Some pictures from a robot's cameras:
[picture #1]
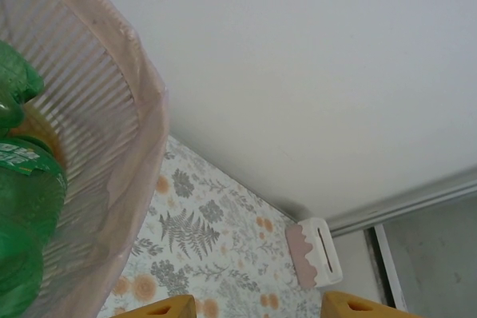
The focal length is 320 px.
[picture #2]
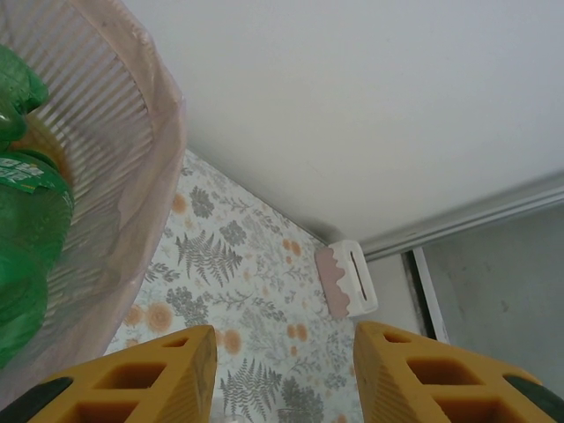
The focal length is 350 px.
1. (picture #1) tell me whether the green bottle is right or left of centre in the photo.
Left
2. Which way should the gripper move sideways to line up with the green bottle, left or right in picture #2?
Left
